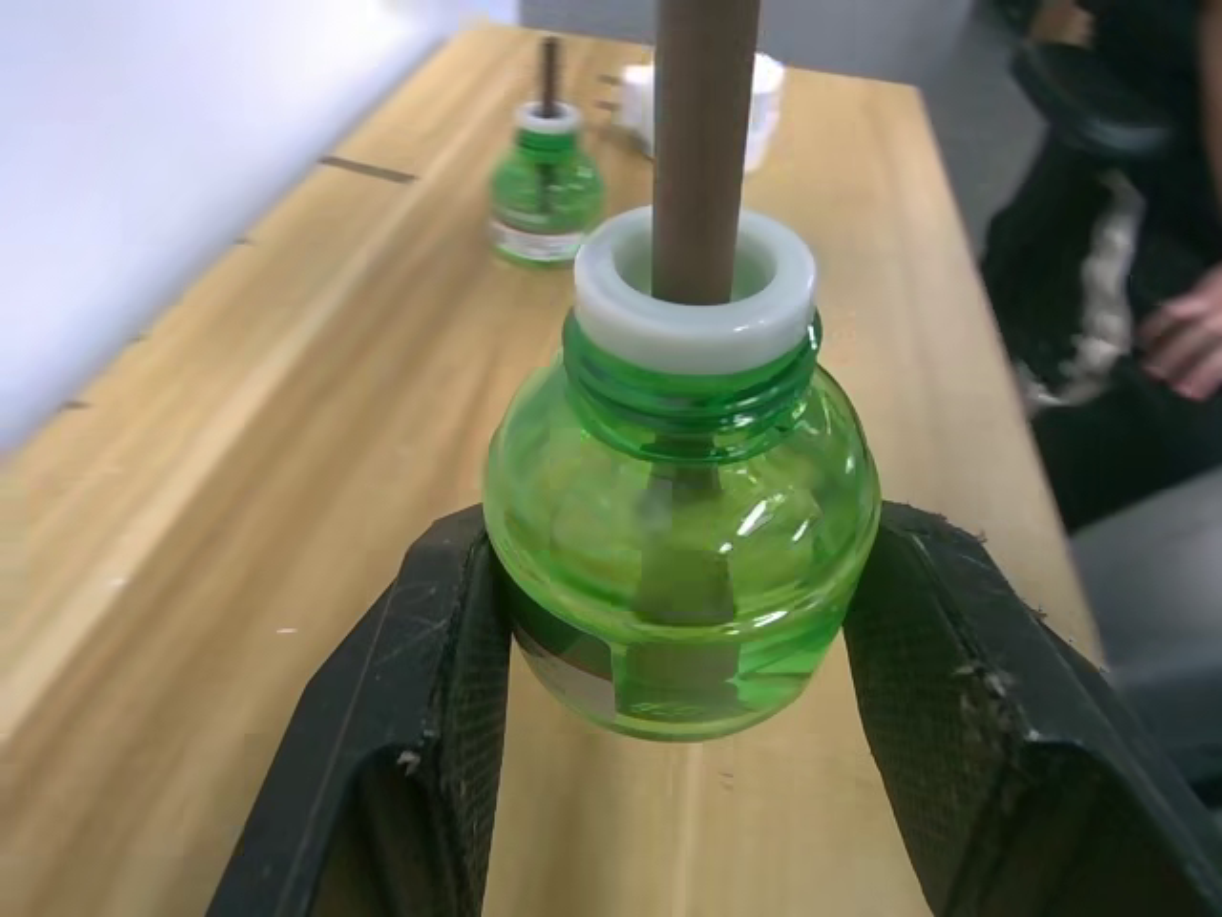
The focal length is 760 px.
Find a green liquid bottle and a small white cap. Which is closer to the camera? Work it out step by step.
Green liquid bottle: at (545, 186), depth ≈ 27.7 cm
Small white cap: at (659, 335), depth ≈ 6.2 cm
Comparison: 6.2 < 27.7
Closer: small white cap
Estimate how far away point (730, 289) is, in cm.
7.0
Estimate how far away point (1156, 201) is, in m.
0.70
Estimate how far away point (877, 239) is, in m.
0.32
